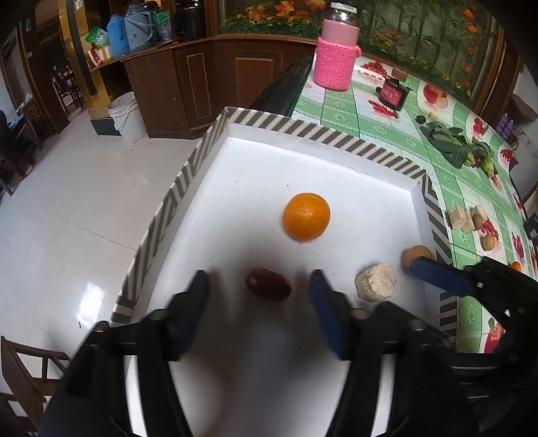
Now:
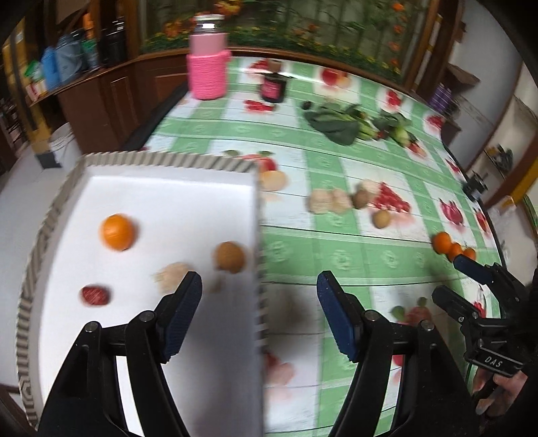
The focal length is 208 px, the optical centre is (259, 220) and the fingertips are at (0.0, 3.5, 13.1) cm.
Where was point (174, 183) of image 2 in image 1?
[342, 169]
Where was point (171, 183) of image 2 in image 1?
[339, 169]
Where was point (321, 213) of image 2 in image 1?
[456, 229]
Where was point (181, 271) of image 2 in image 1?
[390, 272]
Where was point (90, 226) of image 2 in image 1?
[242, 200]
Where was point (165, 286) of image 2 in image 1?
[378, 288]
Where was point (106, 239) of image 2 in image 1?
[291, 221]
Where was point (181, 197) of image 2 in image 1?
[356, 188]
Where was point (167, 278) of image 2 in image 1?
[381, 279]
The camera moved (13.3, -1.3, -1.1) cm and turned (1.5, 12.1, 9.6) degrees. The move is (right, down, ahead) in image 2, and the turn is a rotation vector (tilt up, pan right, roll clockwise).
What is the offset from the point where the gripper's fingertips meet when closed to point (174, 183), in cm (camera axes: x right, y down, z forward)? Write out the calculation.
Same point in image 1: (342, 169)
Lens distortion: too large to triangulate
Depth by eye ≈ 22.1 cm
Right of the camera ≈ -9.7 cm
Down from the camera ≈ -4.3 cm
Offset = (right, down, depth) − fingertips = (-9.7, -4.3, 22.1) − (0.0, 3.5, 13.1) = (-9.7, -7.8, 9.0) cm
Between the fingers? no
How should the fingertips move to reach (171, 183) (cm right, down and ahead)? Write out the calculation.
Same point in image 1: (339, 169)
Lens distortion: too large to triangulate
Depth by eye ≈ 22.0 cm
Right of the camera ≈ -10.0 cm
Down from the camera ≈ -4.2 cm
Offset = (right, down, depth) − fingertips = (-10.0, -4.2, 22.0) − (0.0, 3.5, 13.1) = (-10.0, -7.7, 8.9) cm
Between the fingers? no
